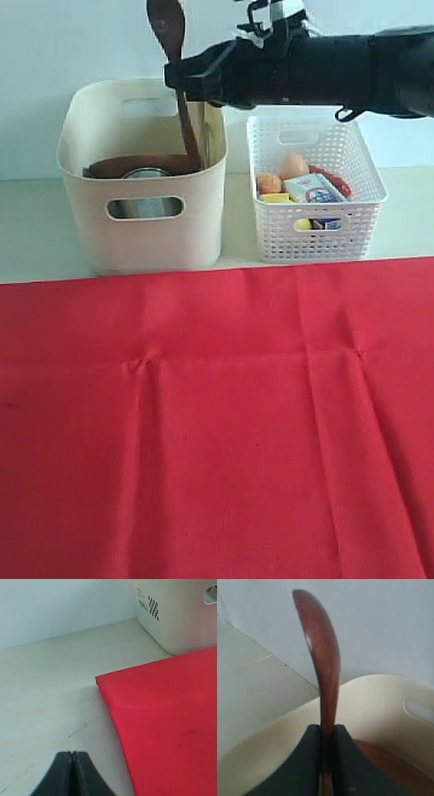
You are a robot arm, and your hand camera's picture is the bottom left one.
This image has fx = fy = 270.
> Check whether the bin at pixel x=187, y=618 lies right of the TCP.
yes
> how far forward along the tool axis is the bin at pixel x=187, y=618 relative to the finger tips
Still 34.1 cm.
